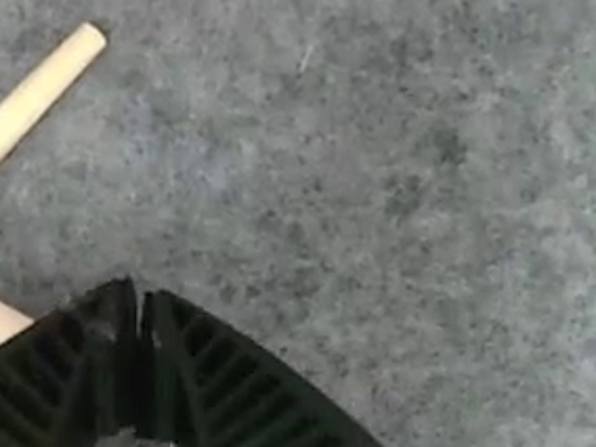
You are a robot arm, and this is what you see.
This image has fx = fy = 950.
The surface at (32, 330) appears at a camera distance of 11 cm.
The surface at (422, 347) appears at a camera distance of 15 cm.
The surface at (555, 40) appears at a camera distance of 16 cm.
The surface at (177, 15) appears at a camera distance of 14 cm.
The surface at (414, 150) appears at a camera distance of 15 cm.
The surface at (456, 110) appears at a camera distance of 16 cm.
